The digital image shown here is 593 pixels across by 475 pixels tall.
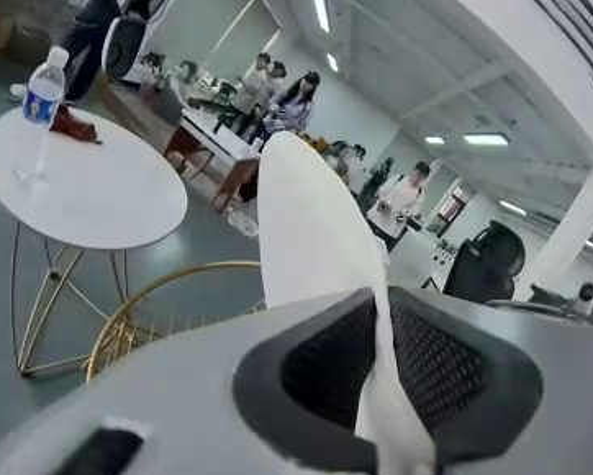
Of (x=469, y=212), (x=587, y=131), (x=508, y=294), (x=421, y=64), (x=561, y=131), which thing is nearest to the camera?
(x=508, y=294)

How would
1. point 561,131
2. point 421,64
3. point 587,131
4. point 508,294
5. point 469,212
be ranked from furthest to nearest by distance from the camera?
point 469,212 → point 421,64 → point 561,131 → point 587,131 → point 508,294

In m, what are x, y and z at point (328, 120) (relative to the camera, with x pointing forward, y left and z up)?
(4.824, -0.582, 2.447)

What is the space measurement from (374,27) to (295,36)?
260.8 cm

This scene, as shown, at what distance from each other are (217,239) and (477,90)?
327.5cm

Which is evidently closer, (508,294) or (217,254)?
(508,294)

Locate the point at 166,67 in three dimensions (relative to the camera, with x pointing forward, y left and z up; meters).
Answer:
(3.491, 2.347, 2.565)

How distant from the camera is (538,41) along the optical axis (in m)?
0.822

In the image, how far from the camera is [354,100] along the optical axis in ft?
14.799

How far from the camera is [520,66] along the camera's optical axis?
1.007 m

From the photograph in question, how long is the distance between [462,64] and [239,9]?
165.79 inches

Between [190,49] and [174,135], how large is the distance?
3236mm

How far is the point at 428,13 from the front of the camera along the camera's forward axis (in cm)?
153.1

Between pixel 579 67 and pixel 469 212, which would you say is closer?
pixel 579 67

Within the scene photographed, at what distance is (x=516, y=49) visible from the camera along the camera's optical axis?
0.918 metres

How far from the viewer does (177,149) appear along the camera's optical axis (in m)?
1.965

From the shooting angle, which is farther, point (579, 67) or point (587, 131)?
point (587, 131)

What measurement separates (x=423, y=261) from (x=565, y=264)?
303.0cm

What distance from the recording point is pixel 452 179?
4.399 metres

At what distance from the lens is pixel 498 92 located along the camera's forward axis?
5.956ft

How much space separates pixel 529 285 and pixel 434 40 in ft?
9.314

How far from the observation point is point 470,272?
951 mm

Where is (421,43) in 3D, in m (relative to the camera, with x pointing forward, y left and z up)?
(2.116, -1.411, 2.347)
